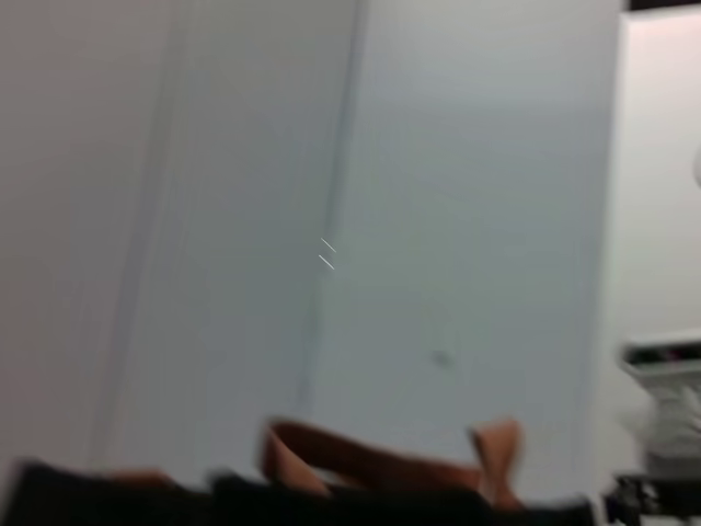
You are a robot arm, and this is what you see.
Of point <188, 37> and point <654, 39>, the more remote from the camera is point <654, 39>.
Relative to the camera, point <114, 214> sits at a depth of 63.4 centimeters.
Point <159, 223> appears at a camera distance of 69.4 centimeters.
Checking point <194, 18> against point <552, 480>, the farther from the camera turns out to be point <552, 480>.
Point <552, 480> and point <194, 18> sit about 73.2 centimeters from each other.
